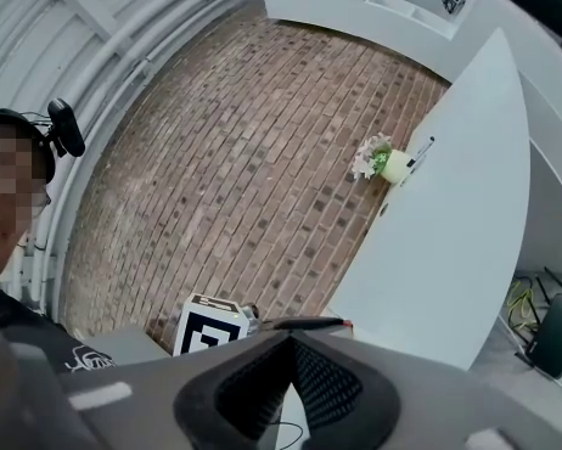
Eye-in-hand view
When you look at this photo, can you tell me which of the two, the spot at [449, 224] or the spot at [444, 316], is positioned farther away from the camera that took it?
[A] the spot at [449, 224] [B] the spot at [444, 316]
A

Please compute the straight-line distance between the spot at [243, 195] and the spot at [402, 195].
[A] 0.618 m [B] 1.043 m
A

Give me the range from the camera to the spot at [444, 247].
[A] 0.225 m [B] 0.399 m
A

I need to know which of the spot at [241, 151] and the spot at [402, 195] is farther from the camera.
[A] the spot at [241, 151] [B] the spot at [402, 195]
A

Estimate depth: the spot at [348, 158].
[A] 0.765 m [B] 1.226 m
A

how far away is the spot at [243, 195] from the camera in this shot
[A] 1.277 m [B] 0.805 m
B

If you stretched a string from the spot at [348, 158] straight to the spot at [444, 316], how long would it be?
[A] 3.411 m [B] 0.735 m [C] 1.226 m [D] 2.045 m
B

